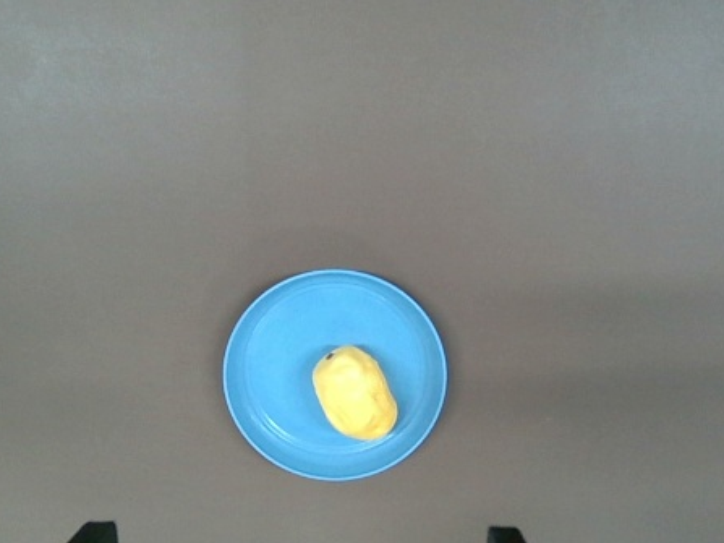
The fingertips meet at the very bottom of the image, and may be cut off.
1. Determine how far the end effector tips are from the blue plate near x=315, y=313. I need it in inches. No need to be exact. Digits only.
16
